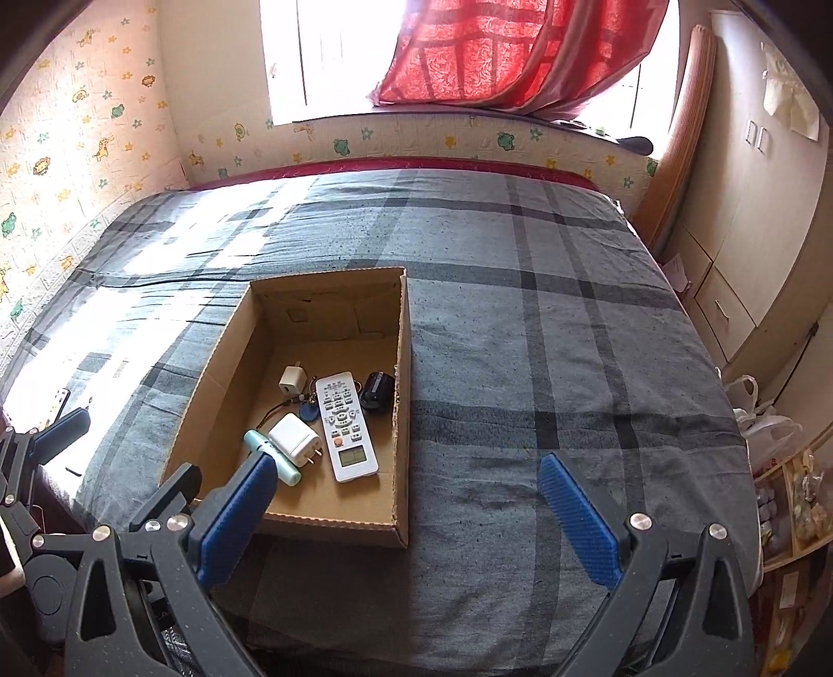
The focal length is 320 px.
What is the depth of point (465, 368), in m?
0.41
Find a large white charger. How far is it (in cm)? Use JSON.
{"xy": [293, 439], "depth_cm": 32.8}
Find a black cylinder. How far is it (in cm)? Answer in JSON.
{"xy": [376, 391], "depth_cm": 35.7}
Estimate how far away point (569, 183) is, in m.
0.97
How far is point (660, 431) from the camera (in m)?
0.32
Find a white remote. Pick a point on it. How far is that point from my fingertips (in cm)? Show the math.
Where the fingertips would meet: at (413, 450), depth ≈ 12.9 cm
White remote: at (345, 425), depth ≈ 34.5 cm
Ahead = object depth − fingertip depth = 34.5 − 12.9 = 21.6 cm
Right of the fingertips ≈ -7.3 cm
Down from the fingertips ≈ 3.4 cm
Total distance = √(ahead² + right² + down²) = √(21.6² + (-7.3)² + 3.4²) = 23.1 cm
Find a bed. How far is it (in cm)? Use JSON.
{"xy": [573, 365], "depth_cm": 40.8}
